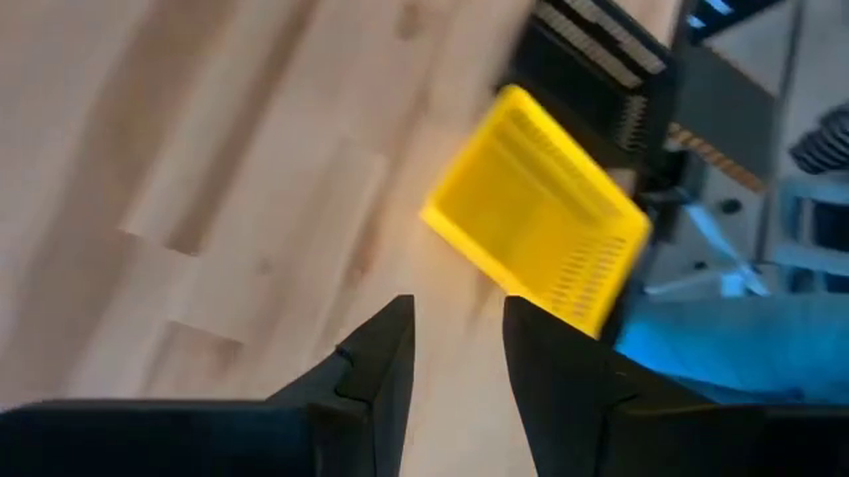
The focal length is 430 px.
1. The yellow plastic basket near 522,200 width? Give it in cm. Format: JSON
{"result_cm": 15.7}
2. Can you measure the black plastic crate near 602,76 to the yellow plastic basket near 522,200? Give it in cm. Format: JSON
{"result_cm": 15.5}
